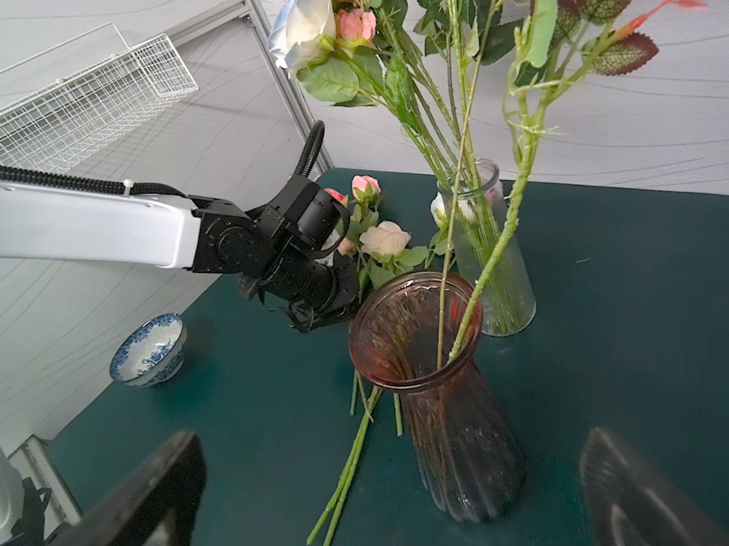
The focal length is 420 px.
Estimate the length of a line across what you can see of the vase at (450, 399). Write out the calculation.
Real size ≈ 22.4 cm
Opposite edges: (390, 281), (506, 507)
Apparent size = sqrt((506 - 390)^2 + (507 - 281)^2) = 254 px
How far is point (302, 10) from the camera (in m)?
0.345
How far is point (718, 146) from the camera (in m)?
0.560
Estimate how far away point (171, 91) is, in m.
0.767
